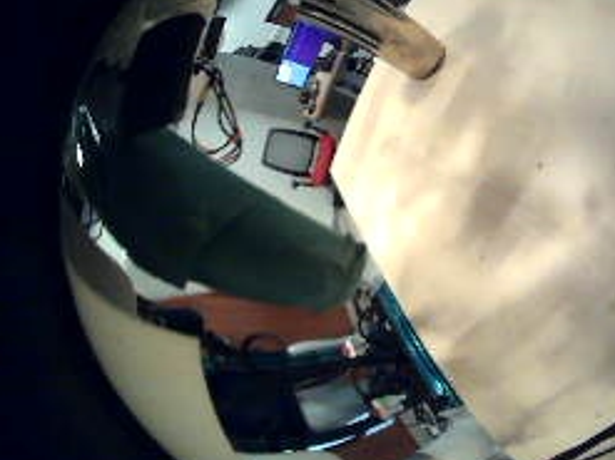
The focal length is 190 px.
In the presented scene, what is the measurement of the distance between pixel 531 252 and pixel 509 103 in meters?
0.191

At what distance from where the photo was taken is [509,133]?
0.105 meters

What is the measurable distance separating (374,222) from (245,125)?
2410 mm

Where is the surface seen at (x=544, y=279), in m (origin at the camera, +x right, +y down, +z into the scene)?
(0.211, 0.065, 0.079)

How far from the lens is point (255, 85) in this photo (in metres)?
1.967

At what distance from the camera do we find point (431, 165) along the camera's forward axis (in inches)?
9.19

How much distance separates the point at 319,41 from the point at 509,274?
7.246ft

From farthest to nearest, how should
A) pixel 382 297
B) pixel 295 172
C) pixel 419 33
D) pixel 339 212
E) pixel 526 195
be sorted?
pixel 339 212
pixel 295 172
pixel 382 297
pixel 419 33
pixel 526 195

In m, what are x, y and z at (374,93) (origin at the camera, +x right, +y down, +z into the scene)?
(0.162, -0.404, 0.439)

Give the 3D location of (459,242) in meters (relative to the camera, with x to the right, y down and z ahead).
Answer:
(0.189, 0.023, 0.186)

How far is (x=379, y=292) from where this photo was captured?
43.1 cm

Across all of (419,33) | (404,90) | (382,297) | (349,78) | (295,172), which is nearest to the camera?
(419,33)

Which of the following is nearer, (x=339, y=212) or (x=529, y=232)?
(x=529, y=232)

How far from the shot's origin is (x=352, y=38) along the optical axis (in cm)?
22.2

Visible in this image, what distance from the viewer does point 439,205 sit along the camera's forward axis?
22.0 cm

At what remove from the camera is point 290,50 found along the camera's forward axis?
55.82 inches

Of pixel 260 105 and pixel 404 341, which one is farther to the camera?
pixel 260 105

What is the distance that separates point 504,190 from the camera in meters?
0.122

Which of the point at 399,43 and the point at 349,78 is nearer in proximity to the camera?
the point at 399,43

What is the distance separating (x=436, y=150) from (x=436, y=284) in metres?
0.214

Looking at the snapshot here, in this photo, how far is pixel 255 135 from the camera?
226.9 centimetres

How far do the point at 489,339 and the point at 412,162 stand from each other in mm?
306

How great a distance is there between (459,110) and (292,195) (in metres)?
2.307
